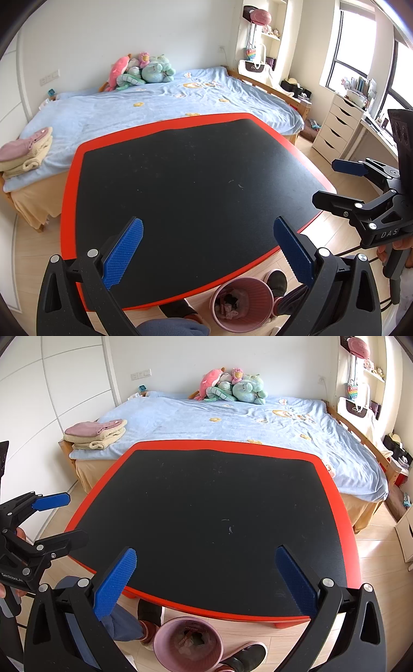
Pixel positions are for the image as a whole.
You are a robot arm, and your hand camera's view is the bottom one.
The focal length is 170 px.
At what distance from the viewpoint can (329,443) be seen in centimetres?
71.2

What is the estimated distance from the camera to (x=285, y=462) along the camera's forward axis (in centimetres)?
46.9

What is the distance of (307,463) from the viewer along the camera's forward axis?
46.0 cm

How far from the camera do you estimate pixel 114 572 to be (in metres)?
0.079

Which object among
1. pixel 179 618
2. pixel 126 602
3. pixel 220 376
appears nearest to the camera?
pixel 179 618

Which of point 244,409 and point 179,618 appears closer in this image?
point 179,618

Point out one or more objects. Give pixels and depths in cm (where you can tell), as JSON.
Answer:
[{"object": "bed", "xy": [231, 427], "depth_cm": 80.2}, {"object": "pink ribbed trash bin", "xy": [188, 645]}, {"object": "table", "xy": [349, 532]}]

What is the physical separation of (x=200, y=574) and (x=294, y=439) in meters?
0.759

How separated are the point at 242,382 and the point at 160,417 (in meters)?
0.705

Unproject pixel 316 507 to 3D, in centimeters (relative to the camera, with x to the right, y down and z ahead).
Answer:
(26.7, 0.8, 34.3)

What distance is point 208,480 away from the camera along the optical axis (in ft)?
1.403

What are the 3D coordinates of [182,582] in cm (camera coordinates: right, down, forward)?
(-4.0, 13.3, 25.8)

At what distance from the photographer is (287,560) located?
0.091m

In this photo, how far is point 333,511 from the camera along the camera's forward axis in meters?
0.328

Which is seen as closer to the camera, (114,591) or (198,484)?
(114,591)

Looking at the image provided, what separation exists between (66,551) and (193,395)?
1629mm

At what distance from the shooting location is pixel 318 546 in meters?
0.275

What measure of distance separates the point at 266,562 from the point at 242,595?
0.241ft
